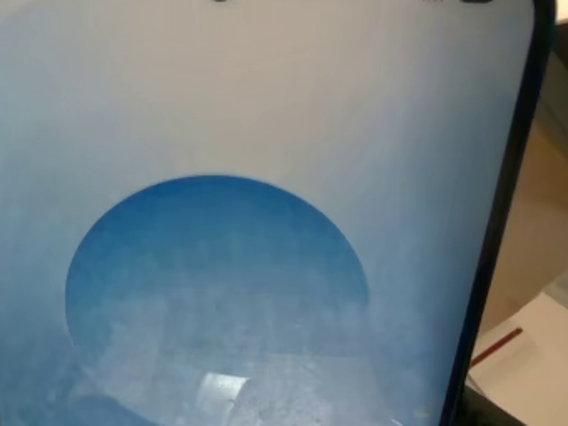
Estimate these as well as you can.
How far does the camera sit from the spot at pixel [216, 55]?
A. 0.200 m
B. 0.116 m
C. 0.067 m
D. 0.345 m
C

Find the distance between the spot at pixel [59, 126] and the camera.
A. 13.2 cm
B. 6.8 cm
B

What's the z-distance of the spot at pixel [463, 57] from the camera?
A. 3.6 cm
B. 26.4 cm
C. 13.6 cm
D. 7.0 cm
D

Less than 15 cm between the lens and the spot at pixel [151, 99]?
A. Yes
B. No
A

